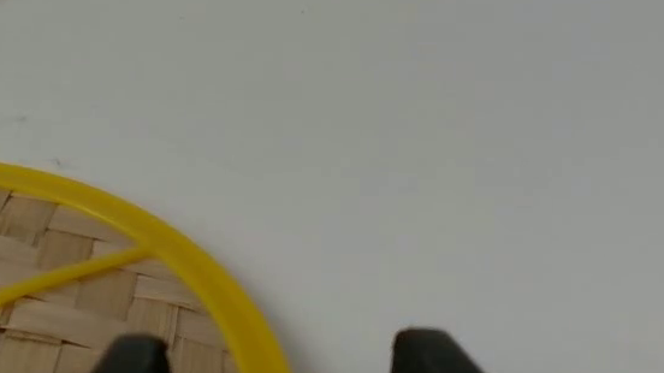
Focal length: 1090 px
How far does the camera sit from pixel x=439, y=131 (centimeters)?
Close to 41.0 cm.

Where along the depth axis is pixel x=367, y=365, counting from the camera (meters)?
Estimated at 0.317 m.

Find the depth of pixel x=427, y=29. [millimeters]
It's 467 mm away.

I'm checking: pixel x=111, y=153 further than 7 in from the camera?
yes

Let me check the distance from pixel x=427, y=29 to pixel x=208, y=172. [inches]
Around 5.4 in.

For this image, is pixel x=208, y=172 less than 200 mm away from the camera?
no

